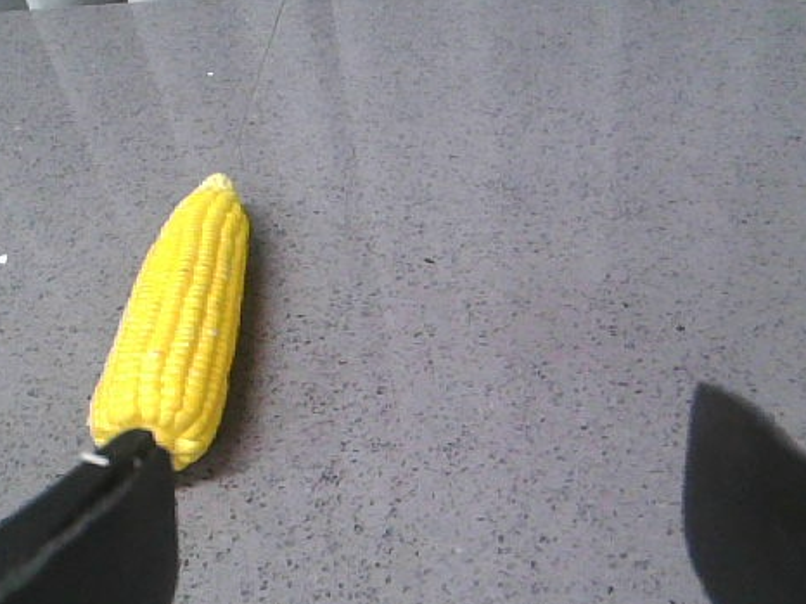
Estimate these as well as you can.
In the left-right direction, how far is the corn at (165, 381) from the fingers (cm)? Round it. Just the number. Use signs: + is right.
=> -10
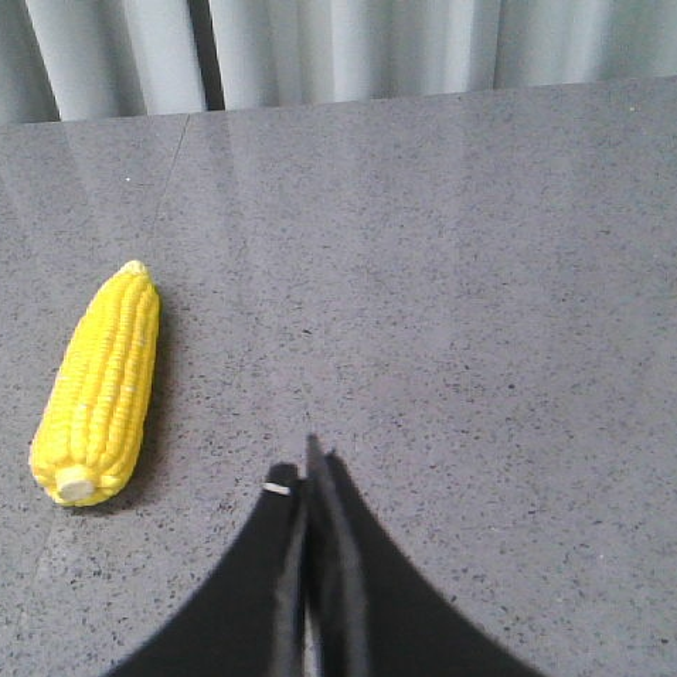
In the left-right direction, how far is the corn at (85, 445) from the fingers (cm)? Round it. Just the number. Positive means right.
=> -10
